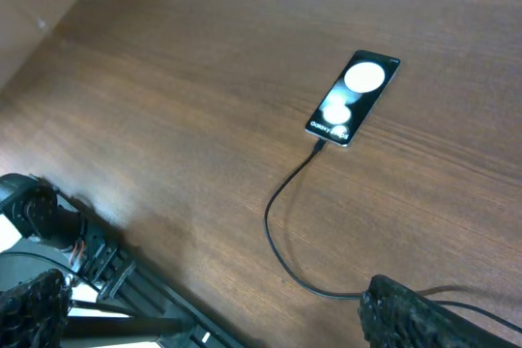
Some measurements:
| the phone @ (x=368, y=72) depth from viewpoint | 18.9 in. |
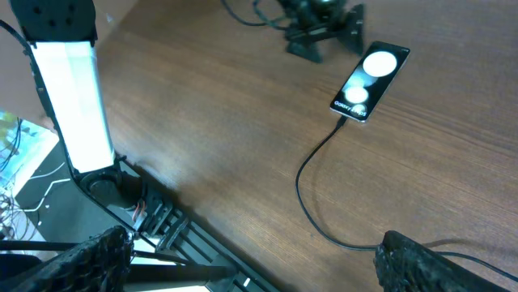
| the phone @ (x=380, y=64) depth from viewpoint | 18.8 in. |
